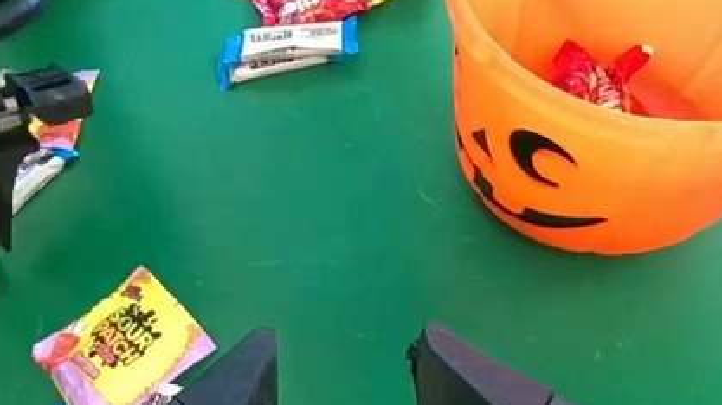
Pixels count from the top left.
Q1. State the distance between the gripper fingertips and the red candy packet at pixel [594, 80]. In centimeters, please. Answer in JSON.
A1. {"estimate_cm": 30.1}

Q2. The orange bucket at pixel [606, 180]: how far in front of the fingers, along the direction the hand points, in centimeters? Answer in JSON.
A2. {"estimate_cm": 12.6}

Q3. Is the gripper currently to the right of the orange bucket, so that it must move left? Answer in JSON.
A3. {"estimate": false}

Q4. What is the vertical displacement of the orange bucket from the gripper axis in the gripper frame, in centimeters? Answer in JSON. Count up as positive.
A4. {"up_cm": 0.4}

